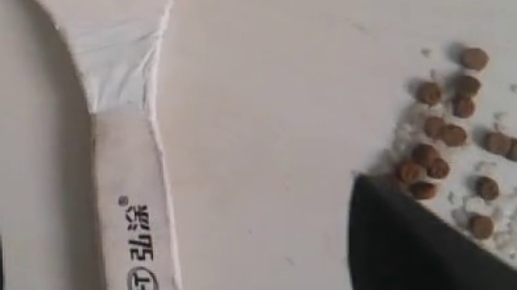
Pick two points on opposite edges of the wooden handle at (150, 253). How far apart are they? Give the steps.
Actual span ~ 2.4 cm
Edge pixels: (104, 259), (176, 251)
Apparent span = sqrt((176 - 104)**2 + (259 - 251)**2) = 72 px
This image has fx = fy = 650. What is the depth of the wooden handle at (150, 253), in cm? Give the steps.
Depth = focal length * actual span / apparent span = 650 * 2.4 / 72 = 21.7 cm
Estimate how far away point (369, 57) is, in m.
0.222
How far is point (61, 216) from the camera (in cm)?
22.3
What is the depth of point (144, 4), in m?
0.210
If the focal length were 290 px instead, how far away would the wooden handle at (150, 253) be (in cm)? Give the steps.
Depth = focal length * actual span / apparent span = 290 * 2.4 / 72 = 9.7 cm
